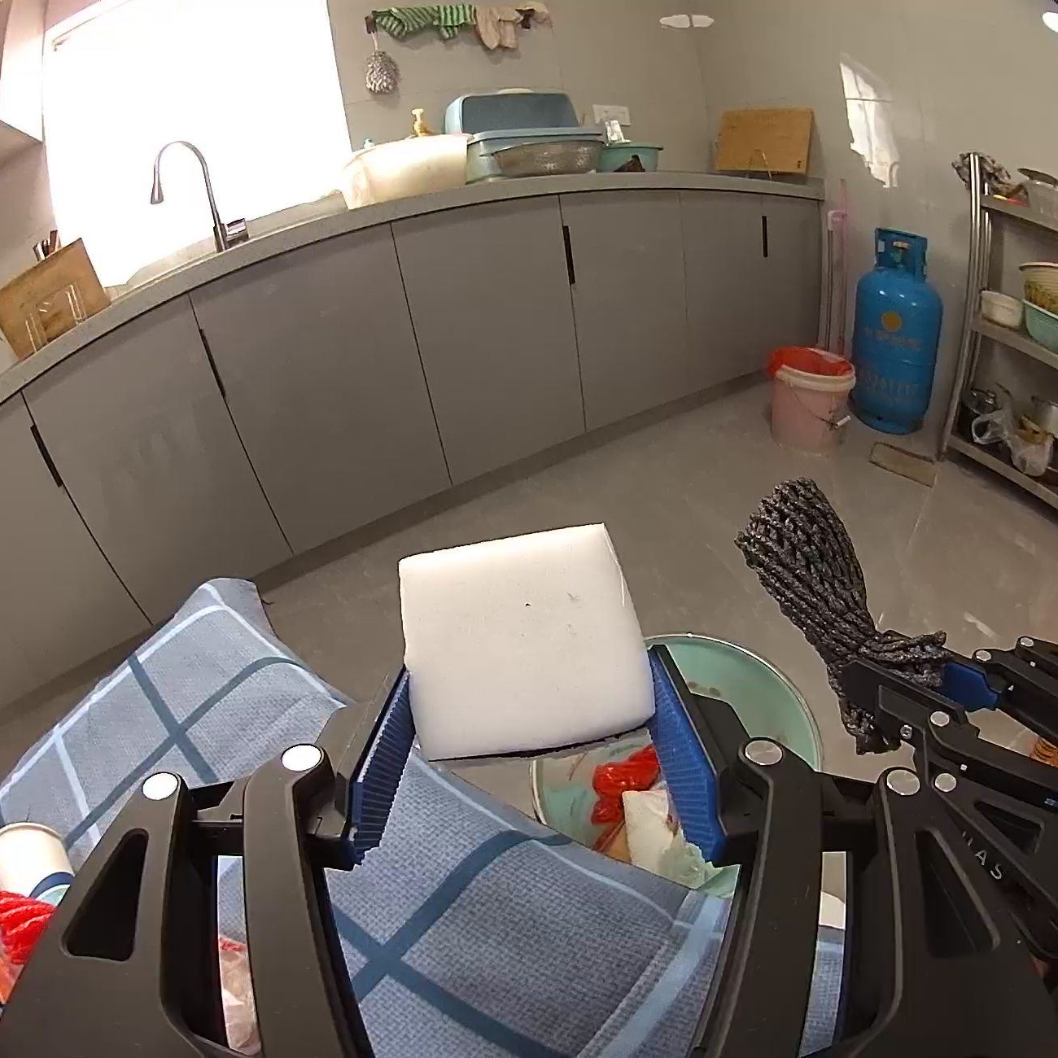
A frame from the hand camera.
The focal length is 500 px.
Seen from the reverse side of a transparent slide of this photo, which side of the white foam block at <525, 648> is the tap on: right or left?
right

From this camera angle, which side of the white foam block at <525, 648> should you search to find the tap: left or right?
left

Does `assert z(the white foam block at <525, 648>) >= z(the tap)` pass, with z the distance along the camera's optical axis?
no

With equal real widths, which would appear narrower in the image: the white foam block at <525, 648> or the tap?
the tap

